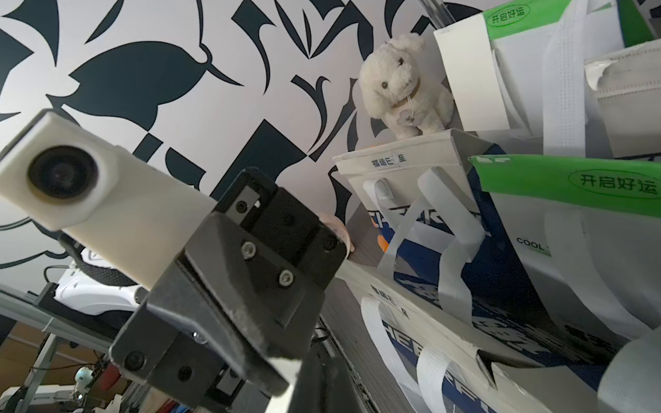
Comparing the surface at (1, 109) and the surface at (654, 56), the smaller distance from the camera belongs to the surface at (654, 56).
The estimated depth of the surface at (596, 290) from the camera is 24.0 cm.
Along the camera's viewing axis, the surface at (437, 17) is 86.0 cm out.
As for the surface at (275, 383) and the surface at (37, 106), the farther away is the surface at (37, 106).
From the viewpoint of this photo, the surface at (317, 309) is 16.7 cm away.
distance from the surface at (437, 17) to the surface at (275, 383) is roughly 94.4 cm
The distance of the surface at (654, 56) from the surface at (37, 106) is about 84.0 cm.
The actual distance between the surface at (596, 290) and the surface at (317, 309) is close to 19.9 cm.
